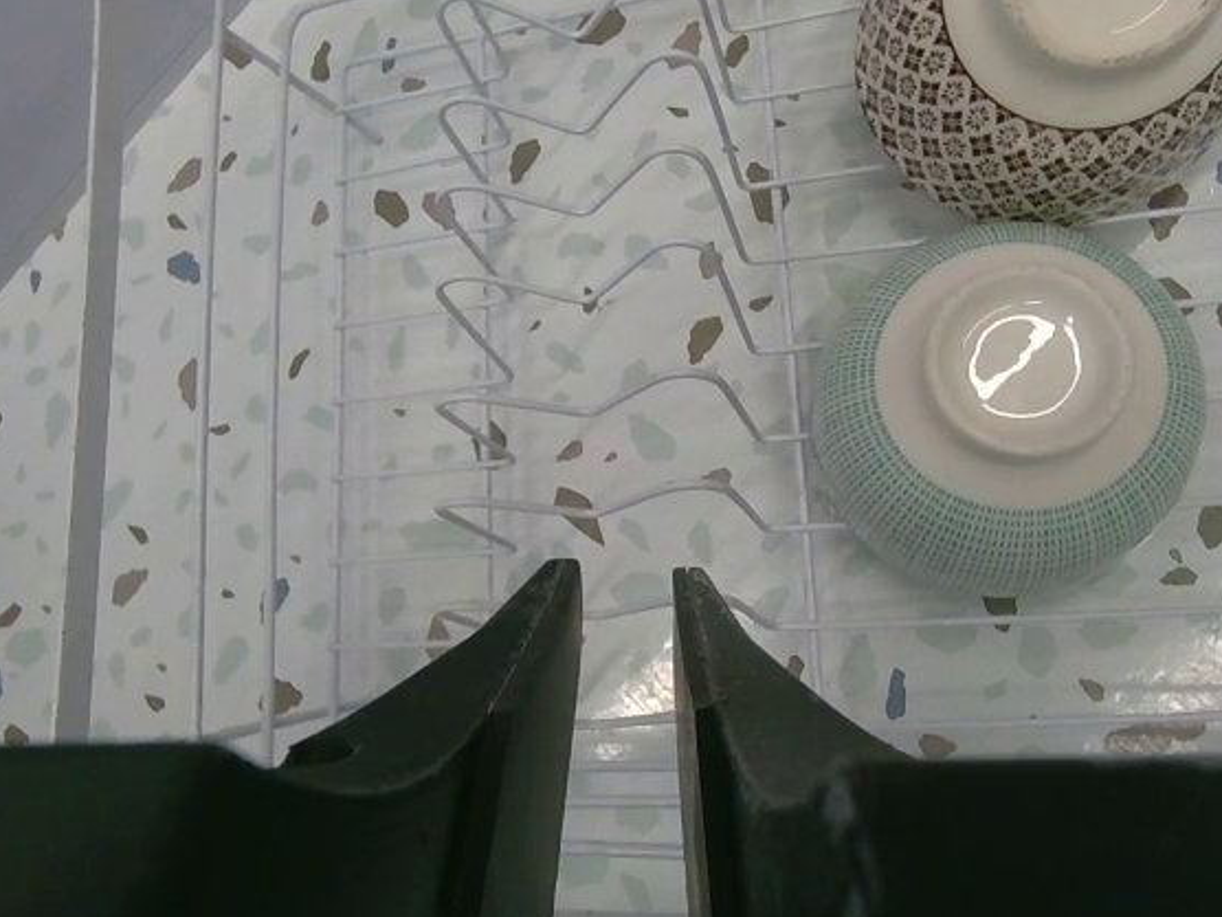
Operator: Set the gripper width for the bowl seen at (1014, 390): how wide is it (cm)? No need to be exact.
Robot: 10 centimetres.
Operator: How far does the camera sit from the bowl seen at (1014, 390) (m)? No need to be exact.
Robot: 0.21 metres.
